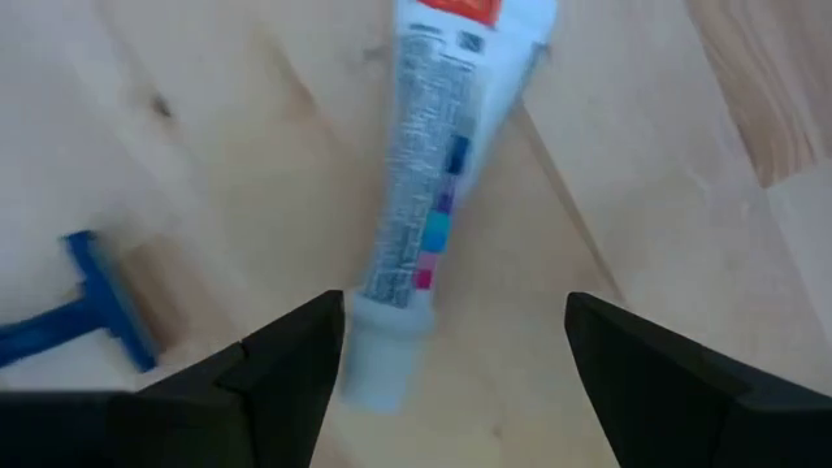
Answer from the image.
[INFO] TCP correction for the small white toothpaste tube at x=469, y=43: 0.1 cm right, then 6.3 cm up
